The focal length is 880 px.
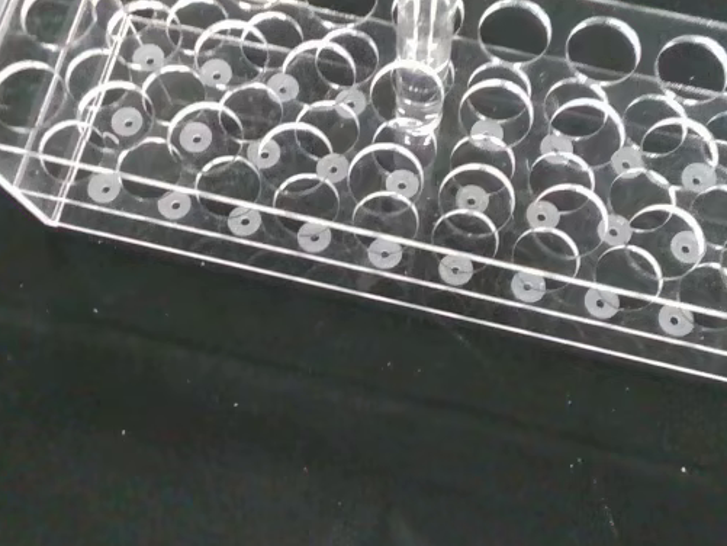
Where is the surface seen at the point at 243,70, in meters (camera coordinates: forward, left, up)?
(0.306, 0.041, 0.070)

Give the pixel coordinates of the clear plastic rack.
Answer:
(351, 247)

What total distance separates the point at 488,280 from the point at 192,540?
12.2 centimetres

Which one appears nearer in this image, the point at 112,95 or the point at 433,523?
the point at 433,523

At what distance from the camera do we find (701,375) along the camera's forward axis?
0.924ft

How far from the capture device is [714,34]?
23.7 centimetres

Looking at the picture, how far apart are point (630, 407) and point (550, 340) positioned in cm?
3.2

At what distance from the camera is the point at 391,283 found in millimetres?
290

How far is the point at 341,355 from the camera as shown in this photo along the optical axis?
0.934 ft

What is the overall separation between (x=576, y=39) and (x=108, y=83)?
0.158m

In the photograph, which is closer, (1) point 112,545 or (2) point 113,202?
(1) point 112,545

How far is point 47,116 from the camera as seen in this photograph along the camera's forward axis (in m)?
0.263

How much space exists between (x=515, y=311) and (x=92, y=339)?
13.6cm

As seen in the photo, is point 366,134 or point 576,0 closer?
point 576,0

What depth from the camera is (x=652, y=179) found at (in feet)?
0.968

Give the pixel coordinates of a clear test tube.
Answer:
[427,7]

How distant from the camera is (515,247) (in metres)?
0.291

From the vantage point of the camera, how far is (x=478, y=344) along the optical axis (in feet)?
0.936

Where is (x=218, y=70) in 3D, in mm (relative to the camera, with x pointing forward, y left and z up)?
(306, 50, 70)
